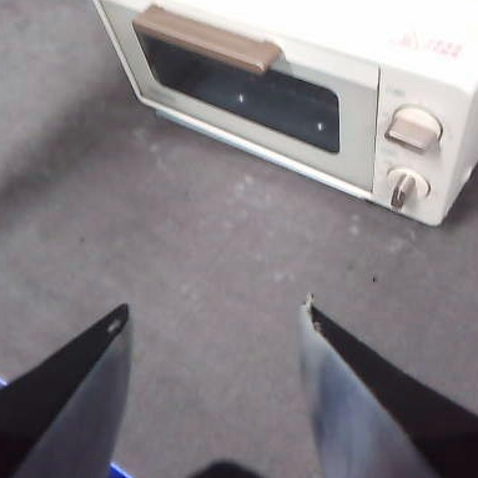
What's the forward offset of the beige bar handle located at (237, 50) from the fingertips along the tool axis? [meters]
0.327 m from the fingertips.
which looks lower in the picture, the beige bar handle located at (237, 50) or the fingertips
In the picture, the fingertips appear lower than the beige bar handle located at (237, 50).
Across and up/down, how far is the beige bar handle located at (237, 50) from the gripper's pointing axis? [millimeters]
It's 17 mm to the right and 31 mm up.
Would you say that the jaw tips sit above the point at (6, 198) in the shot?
No.
